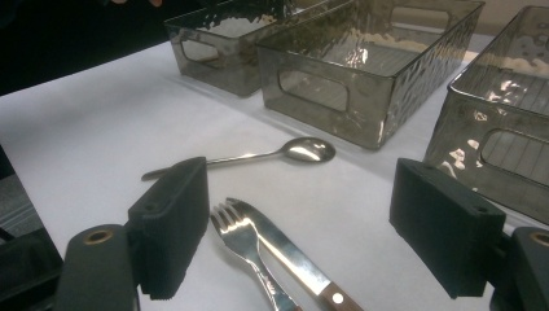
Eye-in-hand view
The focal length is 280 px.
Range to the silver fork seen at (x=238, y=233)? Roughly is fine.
19 cm
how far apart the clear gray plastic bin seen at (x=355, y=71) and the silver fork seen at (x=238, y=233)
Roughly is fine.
16 cm
